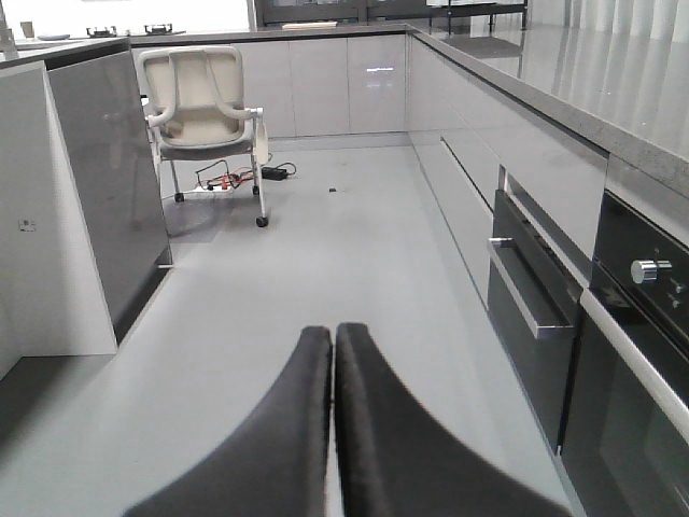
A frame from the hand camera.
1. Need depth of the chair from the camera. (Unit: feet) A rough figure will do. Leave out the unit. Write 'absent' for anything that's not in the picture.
8
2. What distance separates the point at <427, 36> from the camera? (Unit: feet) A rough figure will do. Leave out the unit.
8
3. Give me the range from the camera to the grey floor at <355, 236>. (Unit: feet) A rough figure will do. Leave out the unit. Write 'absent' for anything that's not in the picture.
8
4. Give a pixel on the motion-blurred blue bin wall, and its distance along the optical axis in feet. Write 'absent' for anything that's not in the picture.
absent
